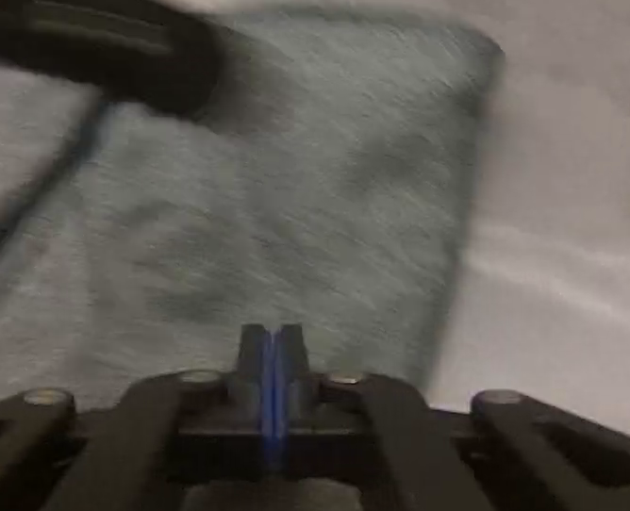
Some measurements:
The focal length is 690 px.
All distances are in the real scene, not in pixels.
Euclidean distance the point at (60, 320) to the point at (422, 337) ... 0.100m
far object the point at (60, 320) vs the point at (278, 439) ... The point at (60, 320)
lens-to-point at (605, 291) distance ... 0.199m
